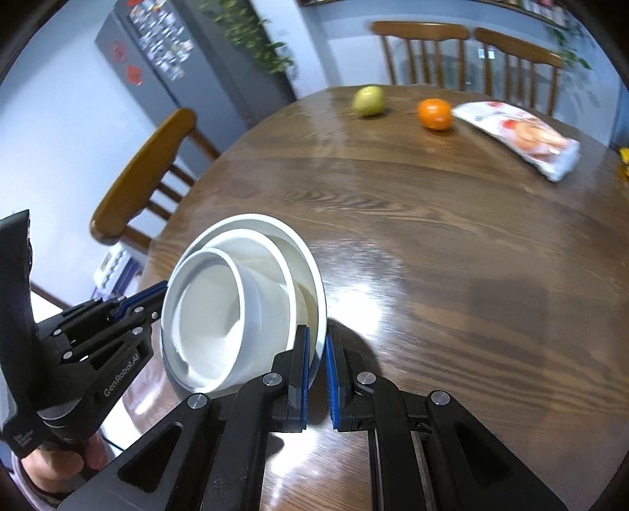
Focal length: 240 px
what is distance of the table located at [452, 244] to the camera
In mm, please. Number only.
=> 221
how much farther is pixel [366, 205] compared to pixel [228, 295]
In mm, please. Number only.
=> 121
Has pixel [371, 399] got more than 200 mm of space between it and the camera?
=> nope
The table located at [452, 244] from pixel [298, 128], distance in mm? Number only.
=> 377
depth of pixel [398, 193]
In mm, please. Number only.
=> 274
I'm trying to tell which is farther from the camera, pixel [298, 128] or pixel [122, 366].
=> pixel [298, 128]
Camera-to-pixel [292, 206] range in mm? Number only.
=> 318
